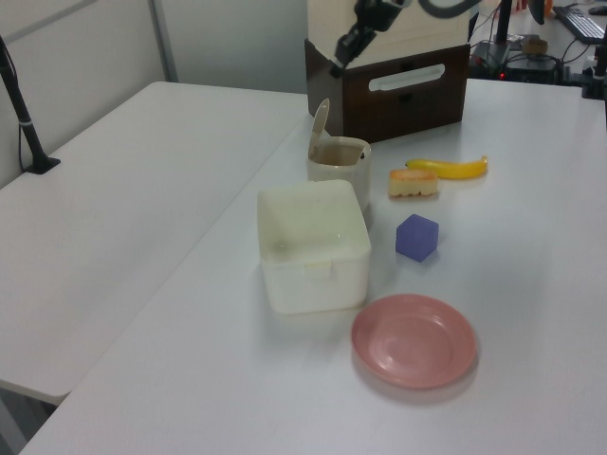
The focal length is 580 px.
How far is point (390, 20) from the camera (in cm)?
100.7
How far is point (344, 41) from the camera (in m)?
1.018
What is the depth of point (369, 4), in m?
0.989
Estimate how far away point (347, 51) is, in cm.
102.5
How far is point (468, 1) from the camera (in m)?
0.841
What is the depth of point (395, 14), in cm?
99.9
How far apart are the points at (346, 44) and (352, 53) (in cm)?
5.2
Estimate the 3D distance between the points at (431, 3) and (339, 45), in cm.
21.4
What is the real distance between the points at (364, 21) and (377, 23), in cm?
2.2
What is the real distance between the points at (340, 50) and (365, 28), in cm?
5.7
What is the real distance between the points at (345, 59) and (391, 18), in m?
0.106
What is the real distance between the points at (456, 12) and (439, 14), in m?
0.026
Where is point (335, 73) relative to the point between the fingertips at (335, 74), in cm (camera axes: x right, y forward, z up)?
-0.1, -1.6, -0.2
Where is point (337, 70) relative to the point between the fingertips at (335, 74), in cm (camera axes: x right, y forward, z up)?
0.2, -2.1, 0.2
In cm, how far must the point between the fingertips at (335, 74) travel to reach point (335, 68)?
2.2
